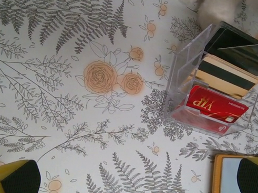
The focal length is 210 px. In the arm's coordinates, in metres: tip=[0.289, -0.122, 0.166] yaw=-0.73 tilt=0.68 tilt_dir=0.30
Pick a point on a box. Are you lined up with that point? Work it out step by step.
Box: pixel (211, 91)
Going straight down, the gripper lands at: (85, 139)
Gap right in the image ~ 0.140 m
Gap up in the image ~ 0.055 m
Image right, in the arm's axes = (cos(yaw), sin(yaw)) = (cos(-0.73), sin(-0.73)) = (0.745, -0.667)
Image up, in the arm's axes = (-sin(yaw), cos(yaw)) = (0.667, 0.745)
Move = gap right * image right + gap up * image up = 0.140 * (0.745, -0.667) + 0.055 * (0.667, 0.745) = (0.141, -0.052) m
Target = tip + move = (0.289, -0.122) + (0.141, -0.052) = (0.430, -0.174) m
Length of the move = sqrt(0.141**2 + (-0.052)**2) = 0.150 m
Lined up (within 0.02 m)? 0.150 >= 0.02, so no
